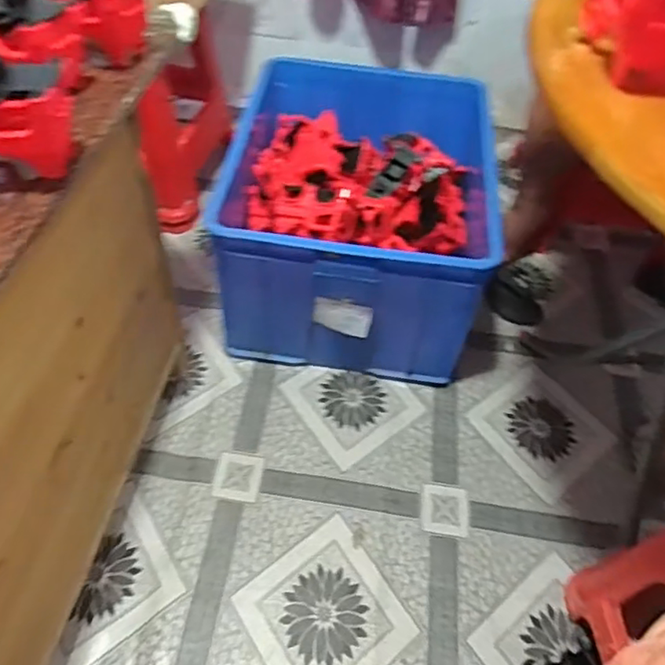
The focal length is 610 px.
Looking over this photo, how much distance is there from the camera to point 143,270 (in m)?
0.93

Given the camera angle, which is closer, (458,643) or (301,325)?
(458,643)

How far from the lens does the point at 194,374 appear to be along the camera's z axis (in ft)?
3.92

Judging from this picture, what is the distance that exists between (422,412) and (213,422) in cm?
39.7

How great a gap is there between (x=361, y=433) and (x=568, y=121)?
72.1 centimetres

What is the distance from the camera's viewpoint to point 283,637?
89.6cm

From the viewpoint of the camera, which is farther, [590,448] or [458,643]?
[590,448]

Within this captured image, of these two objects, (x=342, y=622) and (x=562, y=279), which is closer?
(x=342, y=622)

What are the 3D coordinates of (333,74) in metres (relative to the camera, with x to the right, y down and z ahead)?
(0.001, -0.579, 1.355)

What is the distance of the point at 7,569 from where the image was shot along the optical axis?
0.67 metres

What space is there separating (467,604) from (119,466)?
1.908 feet

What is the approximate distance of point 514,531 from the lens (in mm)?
1054

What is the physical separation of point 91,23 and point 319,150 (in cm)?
51.9

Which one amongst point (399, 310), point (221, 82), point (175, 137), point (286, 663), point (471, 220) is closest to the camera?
point (286, 663)

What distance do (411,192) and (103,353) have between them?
69.5 centimetres

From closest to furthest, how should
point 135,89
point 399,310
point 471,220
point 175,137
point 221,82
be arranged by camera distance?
point 135,89 → point 399,310 → point 471,220 → point 175,137 → point 221,82

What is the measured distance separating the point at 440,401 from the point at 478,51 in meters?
0.94

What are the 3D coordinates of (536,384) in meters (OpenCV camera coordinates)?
(0.412, 0.105, 1.236)

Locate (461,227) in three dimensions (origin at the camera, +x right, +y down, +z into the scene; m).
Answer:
(0.254, -0.208, 1.205)

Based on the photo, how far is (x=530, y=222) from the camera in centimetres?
135.6

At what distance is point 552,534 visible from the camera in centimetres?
104.5

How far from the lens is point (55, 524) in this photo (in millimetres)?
756

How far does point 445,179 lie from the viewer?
1.22 meters
